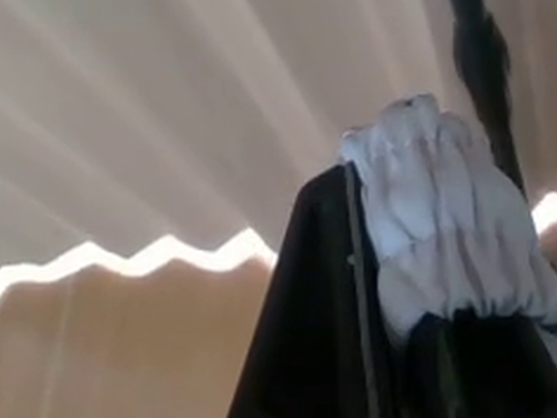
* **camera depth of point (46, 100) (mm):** 1083
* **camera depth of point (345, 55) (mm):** 968
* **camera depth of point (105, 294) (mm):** 1647
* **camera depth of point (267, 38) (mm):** 932
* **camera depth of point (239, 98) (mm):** 1052
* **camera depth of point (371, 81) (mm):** 1010
